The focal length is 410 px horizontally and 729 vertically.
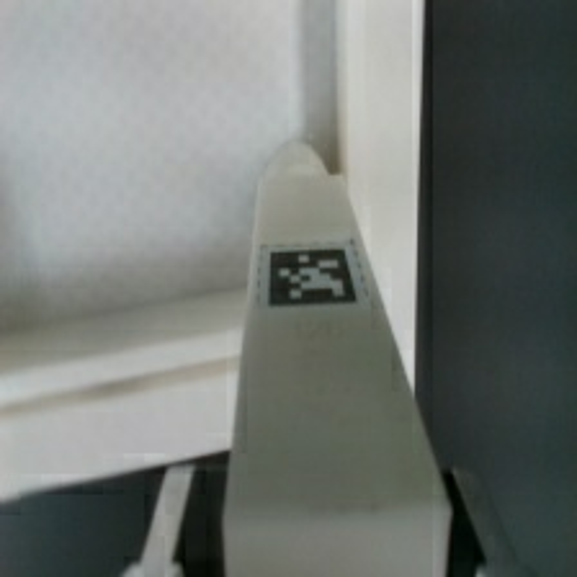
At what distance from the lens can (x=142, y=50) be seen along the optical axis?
166 millimetres

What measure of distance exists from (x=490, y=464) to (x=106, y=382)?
0.633ft

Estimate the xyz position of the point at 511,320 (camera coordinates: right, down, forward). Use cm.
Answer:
(10.9, 1.0, 20.3)

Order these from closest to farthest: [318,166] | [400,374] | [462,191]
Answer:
[400,374] < [318,166] < [462,191]

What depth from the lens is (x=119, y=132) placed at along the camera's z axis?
0.566ft

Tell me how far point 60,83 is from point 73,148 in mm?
15

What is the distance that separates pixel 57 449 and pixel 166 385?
1.85 inches

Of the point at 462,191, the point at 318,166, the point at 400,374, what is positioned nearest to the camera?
the point at 400,374

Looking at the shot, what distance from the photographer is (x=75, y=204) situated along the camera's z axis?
0.177m

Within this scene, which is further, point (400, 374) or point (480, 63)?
point (480, 63)

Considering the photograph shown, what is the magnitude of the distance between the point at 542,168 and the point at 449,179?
0.043m

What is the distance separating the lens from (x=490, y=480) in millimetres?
223

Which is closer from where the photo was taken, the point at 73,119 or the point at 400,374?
the point at 400,374

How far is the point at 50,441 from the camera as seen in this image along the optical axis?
0.166 metres

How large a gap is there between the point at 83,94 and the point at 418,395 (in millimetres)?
174

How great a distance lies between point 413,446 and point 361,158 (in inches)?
3.75

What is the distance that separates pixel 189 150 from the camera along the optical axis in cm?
17.6

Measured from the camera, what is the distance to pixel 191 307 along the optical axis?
17.9 cm

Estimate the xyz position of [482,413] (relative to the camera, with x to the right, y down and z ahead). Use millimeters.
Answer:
(99, 38, 214)

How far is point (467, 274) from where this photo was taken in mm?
196

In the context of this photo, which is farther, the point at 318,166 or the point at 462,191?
the point at 462,191

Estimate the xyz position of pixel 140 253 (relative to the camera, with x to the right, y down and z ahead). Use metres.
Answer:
(-0.069, -0.008, 0.184)

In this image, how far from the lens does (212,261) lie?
186mm
